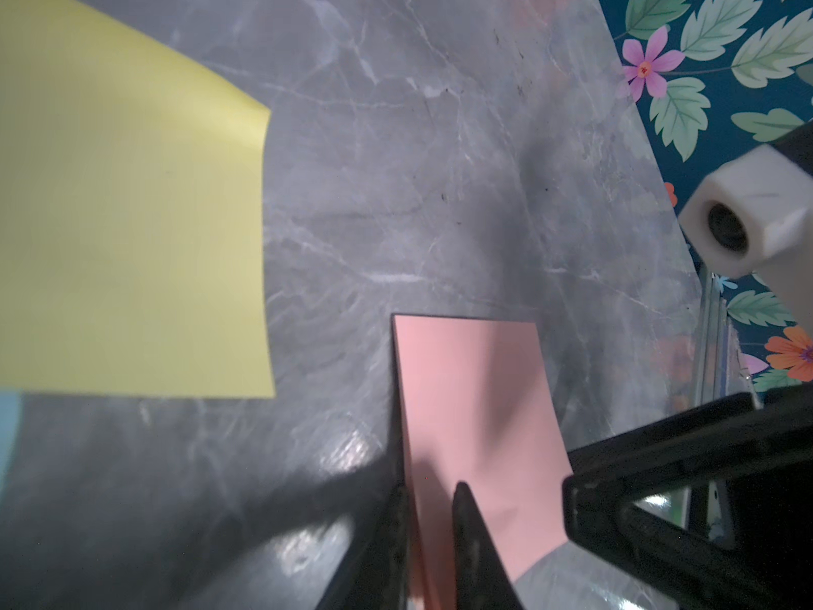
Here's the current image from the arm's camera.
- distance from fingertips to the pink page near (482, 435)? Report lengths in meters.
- 0.027 m.
